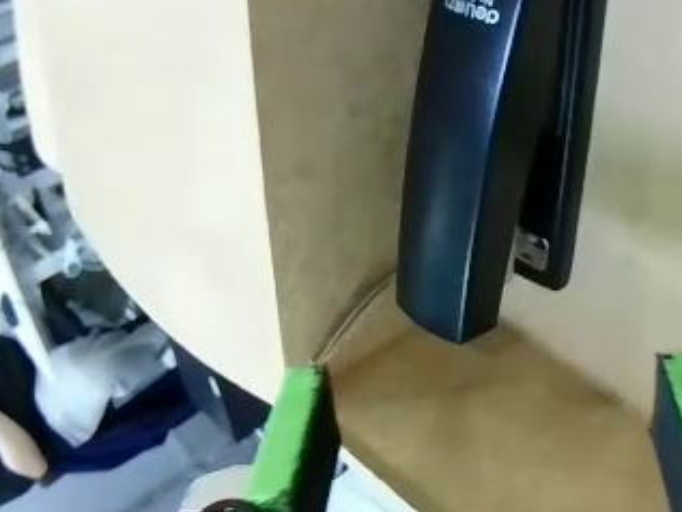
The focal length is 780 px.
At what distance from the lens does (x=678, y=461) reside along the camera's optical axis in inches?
4.70

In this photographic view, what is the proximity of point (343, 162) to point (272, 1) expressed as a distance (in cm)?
5.4

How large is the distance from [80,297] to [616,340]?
198.4cm

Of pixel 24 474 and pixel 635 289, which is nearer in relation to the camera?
pixel 635 289

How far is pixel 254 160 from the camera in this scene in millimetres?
192

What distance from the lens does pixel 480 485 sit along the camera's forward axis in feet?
0.747

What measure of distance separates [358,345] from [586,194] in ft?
0.288

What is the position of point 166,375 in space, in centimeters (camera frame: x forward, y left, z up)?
(250.9, 57.2, -38.9)

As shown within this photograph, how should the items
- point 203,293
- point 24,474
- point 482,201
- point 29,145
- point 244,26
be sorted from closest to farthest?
1. point 244,26
2. point 482,201
3. point 203,293
4. point 29,145
5. point 24,474

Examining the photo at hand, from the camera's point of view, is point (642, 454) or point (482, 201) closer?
point (482, 201)

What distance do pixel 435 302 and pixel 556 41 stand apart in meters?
0.080

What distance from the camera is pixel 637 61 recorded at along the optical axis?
0.623ft

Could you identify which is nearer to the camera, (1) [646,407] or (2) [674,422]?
(2) [674,422]

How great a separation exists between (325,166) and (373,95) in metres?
0.022

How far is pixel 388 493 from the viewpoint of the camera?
23.0cm

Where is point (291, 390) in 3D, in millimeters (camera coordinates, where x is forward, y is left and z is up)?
(139, 9, -24)

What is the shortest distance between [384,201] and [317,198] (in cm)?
2.5

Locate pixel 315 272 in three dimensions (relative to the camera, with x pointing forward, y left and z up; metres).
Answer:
(0.225, 0.008, -0.005)

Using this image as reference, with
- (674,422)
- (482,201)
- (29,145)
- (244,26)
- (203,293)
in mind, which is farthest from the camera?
(29,145)

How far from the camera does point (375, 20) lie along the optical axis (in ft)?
0.617

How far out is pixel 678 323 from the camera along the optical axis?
22.1 centimetres

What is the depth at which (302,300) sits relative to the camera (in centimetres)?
22.7

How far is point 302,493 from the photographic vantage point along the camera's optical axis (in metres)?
0.122
